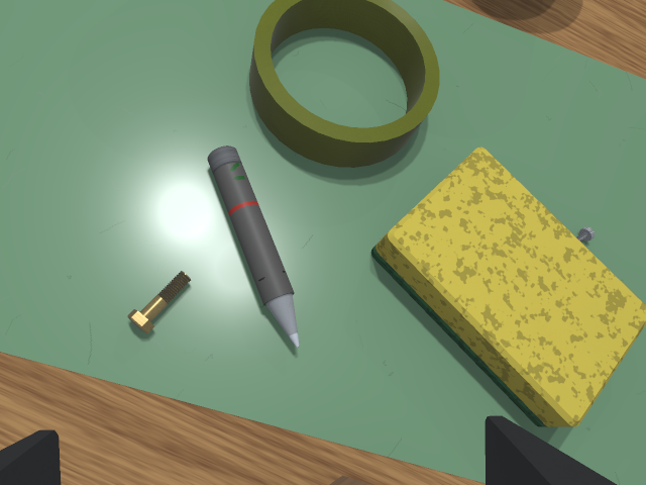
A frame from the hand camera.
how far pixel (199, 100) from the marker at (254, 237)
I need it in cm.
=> I get 7.9 centimeters.
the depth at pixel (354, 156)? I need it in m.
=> About 0.243 meters.
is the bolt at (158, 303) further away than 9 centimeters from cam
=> yes
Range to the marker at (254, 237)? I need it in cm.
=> The marker at (254, 237) sits about 21.7 centimeters away.
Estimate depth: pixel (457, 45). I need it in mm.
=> That's 297 millimeters.
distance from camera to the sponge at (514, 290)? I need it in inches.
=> Maybe 8.7 inches.
